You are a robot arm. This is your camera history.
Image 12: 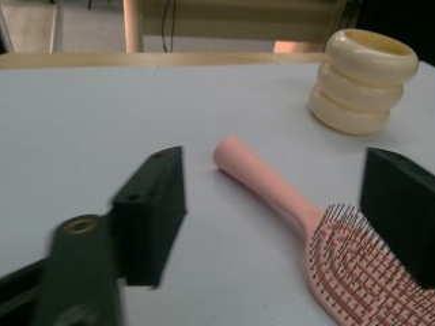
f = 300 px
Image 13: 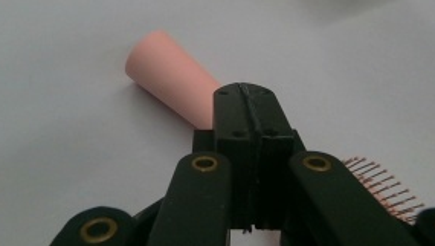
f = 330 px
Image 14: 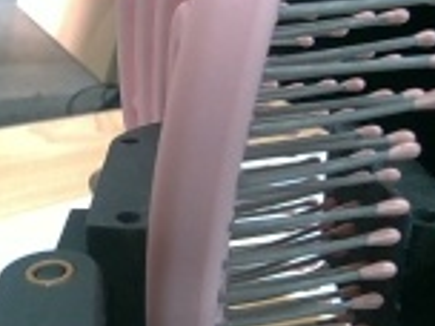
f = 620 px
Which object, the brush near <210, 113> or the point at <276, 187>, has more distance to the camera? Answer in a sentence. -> I think the point at <276, 187>.
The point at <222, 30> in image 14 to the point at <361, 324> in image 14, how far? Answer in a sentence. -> I'd say 5.0 cm.
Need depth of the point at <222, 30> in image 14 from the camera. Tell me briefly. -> Close to 6.2 cm.
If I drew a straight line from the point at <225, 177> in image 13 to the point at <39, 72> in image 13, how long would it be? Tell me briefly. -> About 15.1 cm, straight-line.
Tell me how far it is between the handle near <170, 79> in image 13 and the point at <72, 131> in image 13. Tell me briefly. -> Straight line: 5.6 cm.
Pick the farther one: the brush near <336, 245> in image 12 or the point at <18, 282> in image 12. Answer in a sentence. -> The brush near <336, 245> in image 12 is more distant.
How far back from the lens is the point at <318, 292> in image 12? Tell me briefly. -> Depth: 18.2 cm.
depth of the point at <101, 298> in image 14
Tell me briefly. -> About 7.1 cm from the camera.
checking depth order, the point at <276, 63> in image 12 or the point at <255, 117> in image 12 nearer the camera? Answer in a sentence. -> That would be the point at <255, 117> in image 12.
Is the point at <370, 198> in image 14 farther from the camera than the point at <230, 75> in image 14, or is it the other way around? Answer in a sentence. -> I'd go with the point at <370, 198> in image 14.
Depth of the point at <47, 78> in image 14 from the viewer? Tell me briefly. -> Around 182.6 cm.
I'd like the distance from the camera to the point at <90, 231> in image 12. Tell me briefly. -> About 6.9 cm.
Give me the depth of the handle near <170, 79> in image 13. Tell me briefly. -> About 16.3 cm from the camera.
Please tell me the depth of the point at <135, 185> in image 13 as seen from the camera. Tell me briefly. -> Depth: 16.1 cm.
